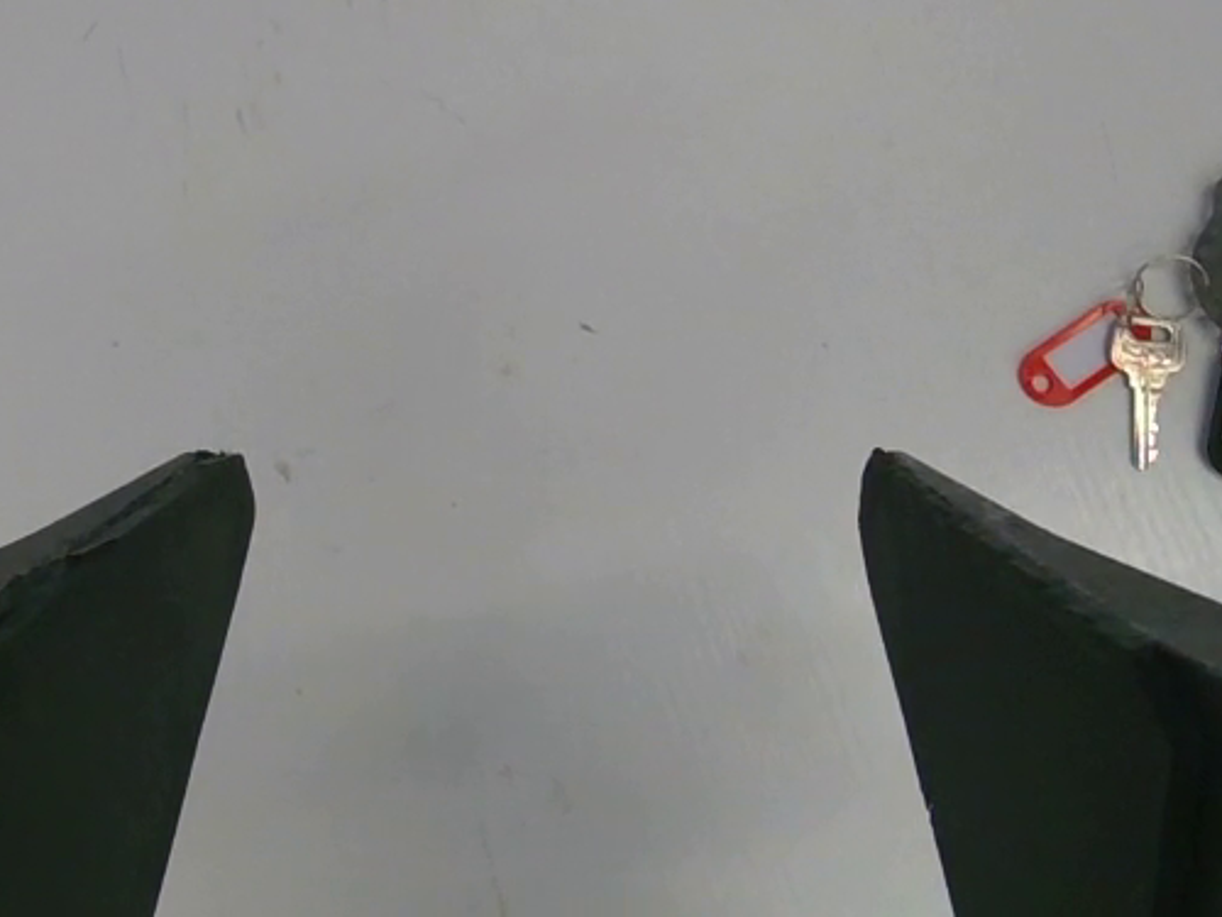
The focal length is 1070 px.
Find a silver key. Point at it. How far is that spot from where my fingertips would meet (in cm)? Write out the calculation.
Where the fingertips would meet: at (547, 471), depth ≈ 14.9 cm
Silver key: at (1145, 353), depth ≈ 36.1 cm
Forward = object depth − fingertip depth = 36.1 − 14.9 = 21.2 cm
Right of the fingertips ≈ 20.2 cm
Down from the fingertips ≈ -1.4 cm
Straight-line distance = √(forward² + right² + down²) = √(21.2² + 20.2² + (-1.4)²) = 29.3 cm
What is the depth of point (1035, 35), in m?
0.398
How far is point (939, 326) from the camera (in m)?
0.381
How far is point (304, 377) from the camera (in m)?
0.439
